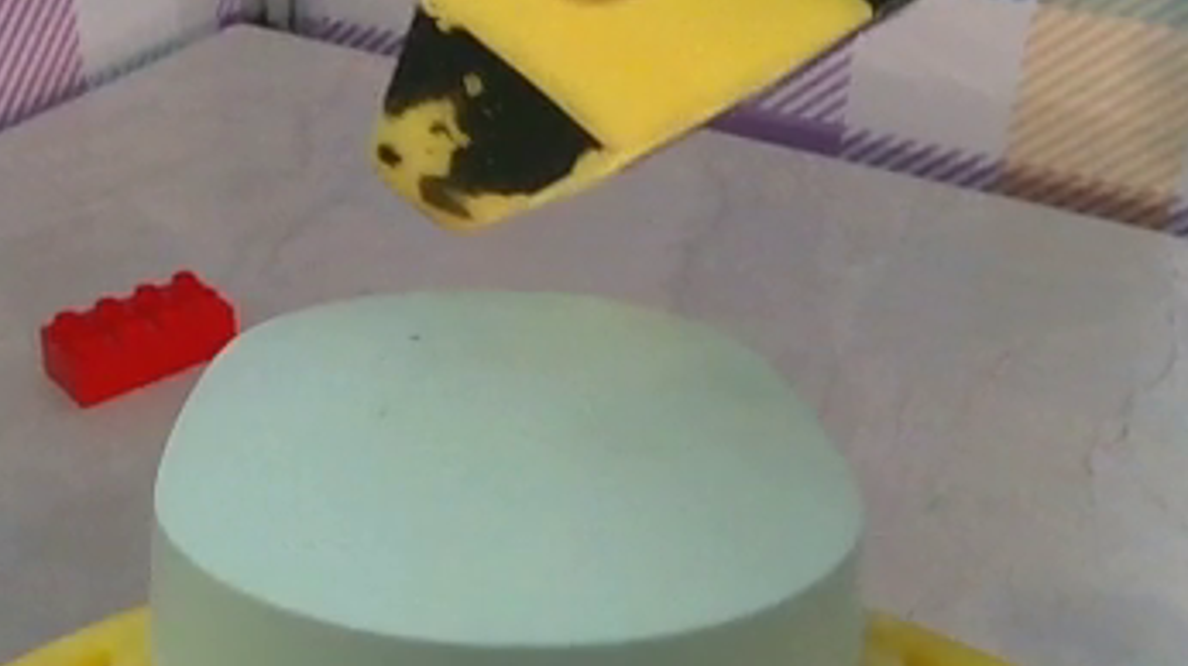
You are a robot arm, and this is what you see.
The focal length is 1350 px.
Question: Hey, can you tell me if the red toy brick at pixel (139, 334) is narrower than 54 millimeters?
A. Yes B. No
Answer: A

Question: Using the red toy brick at pixel (139, 334) as the baseline, is the closed mint-green charging case at pixel (513, 629) farther from the camera or closer to it?
A. closer B. farther
Answer: A

Question: What horizontal direction, left or right, takes the closed mint-green charging case at pixel (513, 629) to the red toy brick at pixel (139, 334) in this picture?
A. right B. left
Answer: B

